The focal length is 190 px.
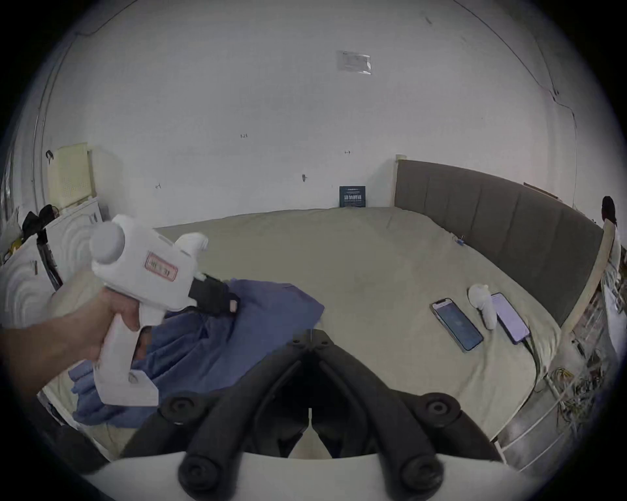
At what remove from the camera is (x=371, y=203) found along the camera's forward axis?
118.6 cm

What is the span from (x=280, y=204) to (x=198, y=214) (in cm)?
54.2

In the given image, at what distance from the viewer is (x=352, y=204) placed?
116.9cm

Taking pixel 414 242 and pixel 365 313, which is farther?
pixel 414 242

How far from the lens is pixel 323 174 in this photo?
3.481ft

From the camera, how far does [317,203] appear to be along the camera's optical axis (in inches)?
44.60

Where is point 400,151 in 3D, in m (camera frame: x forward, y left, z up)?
(1.043, -0.586, 0.671)

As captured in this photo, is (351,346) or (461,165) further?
(461,165)

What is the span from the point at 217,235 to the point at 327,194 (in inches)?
27.25

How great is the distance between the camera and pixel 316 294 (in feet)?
1.364

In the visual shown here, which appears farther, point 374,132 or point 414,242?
point 374,132

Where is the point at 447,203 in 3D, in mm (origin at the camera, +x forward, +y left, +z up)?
(640, -569, 204)

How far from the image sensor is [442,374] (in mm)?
220

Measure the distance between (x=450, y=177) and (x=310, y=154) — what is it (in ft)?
2.477

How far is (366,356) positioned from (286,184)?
99.9 cm

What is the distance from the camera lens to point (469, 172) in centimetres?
50.8

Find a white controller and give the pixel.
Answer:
(484, 307)

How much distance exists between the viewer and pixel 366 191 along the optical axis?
1146 mm
